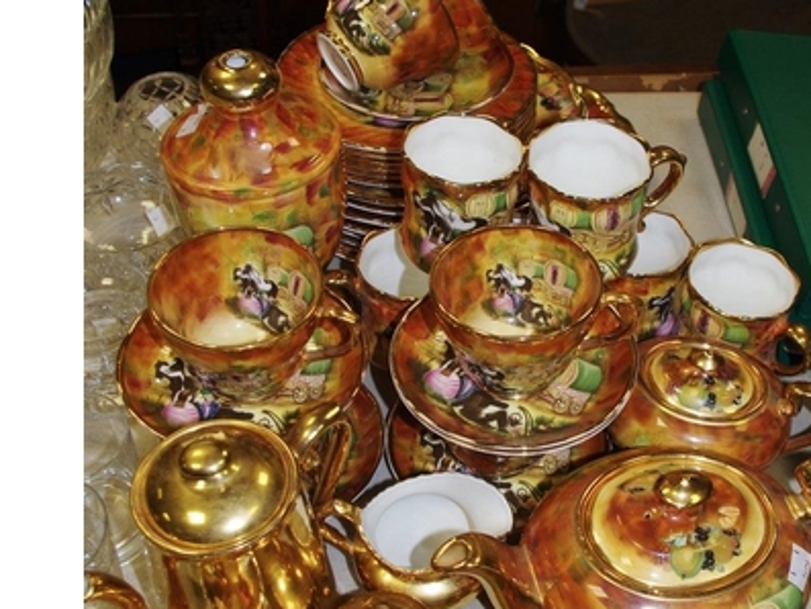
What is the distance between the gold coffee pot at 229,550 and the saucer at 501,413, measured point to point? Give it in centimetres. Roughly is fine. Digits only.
20

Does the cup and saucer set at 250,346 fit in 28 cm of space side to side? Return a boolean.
true

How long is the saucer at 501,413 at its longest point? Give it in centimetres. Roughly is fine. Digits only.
14

